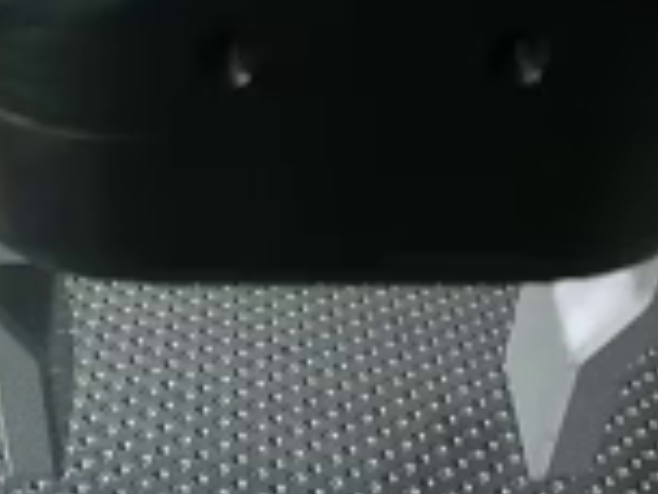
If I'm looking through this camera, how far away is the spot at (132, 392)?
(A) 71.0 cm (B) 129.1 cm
A

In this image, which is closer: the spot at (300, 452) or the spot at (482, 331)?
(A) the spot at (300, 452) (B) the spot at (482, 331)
A

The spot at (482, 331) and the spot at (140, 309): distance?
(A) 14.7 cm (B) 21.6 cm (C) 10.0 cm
B

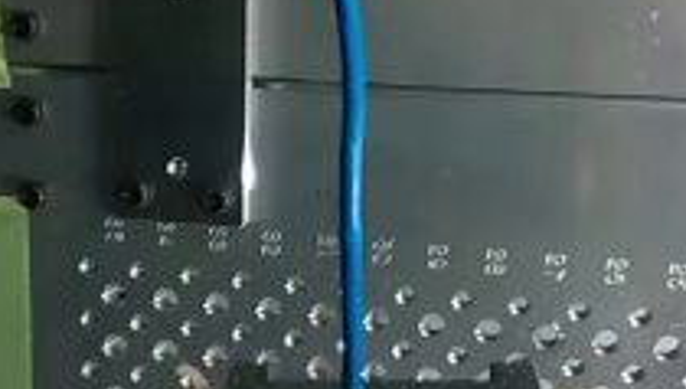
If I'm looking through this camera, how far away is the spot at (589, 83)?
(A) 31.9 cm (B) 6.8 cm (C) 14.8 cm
A

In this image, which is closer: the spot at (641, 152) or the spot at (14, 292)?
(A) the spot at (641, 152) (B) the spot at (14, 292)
A

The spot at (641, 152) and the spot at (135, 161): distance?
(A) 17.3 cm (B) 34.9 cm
A

